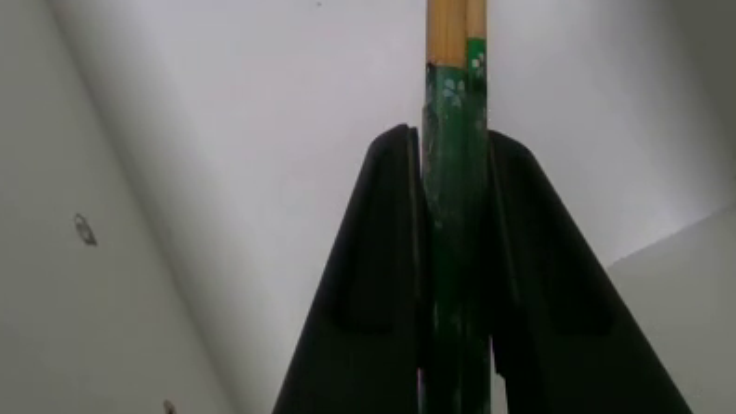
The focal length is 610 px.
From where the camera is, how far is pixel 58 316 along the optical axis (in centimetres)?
15.7

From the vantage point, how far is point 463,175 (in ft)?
0.336

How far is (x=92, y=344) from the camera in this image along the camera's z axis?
16.8 centimetres

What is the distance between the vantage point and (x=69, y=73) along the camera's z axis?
0.235 meters

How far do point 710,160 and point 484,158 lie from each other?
8.16 inches

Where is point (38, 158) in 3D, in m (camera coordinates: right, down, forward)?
(-0.096, -0.014, 0.181)

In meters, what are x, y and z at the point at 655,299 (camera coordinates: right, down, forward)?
(0.100, 0.032, 0.210)

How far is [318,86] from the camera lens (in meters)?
0.252

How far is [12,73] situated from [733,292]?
0.235m

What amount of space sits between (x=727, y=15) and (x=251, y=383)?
262 millimetres

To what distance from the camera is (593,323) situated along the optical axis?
0.083 metres

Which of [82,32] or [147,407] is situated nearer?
[147,407]

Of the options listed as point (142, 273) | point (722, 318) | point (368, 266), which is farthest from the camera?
point (142, 273)

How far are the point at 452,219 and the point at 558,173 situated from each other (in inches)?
6.83

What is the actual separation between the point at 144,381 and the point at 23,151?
7.5cm

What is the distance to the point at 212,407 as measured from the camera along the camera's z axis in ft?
0.768

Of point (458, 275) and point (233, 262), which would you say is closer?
point (458, 275)

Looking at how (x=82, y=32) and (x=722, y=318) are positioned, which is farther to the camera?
(x=82, y=32)

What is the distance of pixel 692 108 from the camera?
0.262 metres

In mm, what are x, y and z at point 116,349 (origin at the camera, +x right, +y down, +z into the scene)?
(-71, 40, 180)

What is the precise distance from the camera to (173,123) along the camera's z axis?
0.248 m

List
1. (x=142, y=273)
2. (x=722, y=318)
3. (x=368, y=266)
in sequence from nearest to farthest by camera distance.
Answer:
(x=368, y=266)
(x=722, y=318)
(x=142, y=273)

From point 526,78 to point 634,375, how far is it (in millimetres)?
202
